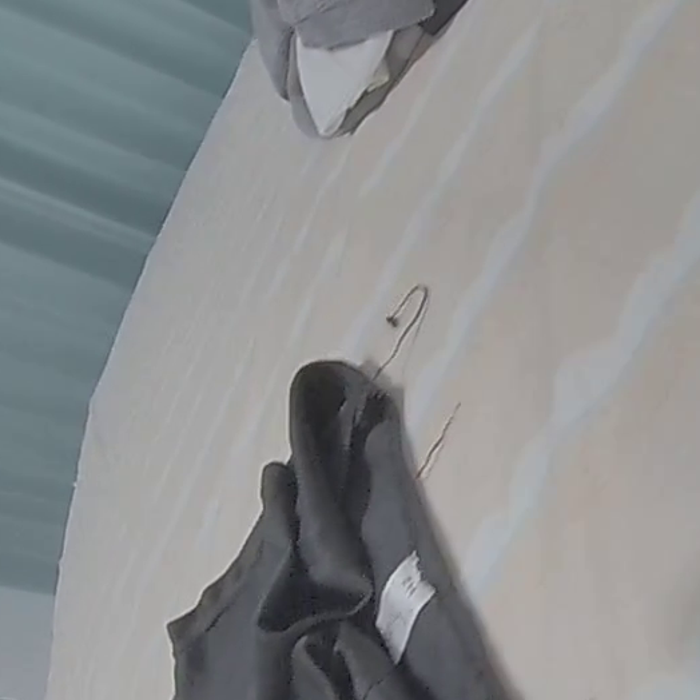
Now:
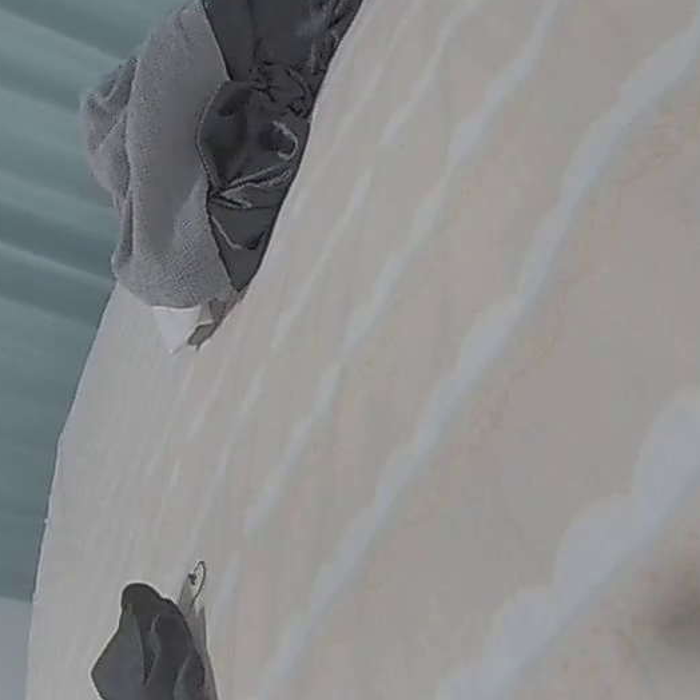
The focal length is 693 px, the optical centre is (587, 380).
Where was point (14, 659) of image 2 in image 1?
[32, 652]
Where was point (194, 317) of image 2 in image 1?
[382, 48]
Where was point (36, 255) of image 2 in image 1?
[72, 210]
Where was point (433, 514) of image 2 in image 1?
out of view
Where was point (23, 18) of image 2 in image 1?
out of view
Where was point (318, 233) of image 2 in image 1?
out of view
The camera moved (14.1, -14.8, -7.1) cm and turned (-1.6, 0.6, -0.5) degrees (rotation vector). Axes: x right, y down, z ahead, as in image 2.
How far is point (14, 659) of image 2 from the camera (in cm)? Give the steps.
Same point in image 1: (32, 652)
Lens distortion: too large to triangulate
Depth ≈ 203.9 cm
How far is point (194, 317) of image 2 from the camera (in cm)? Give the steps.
Same point in image 1: (382, 48)
Lens distortion: too large to triangulate
Depth ≈ 42.5 cm
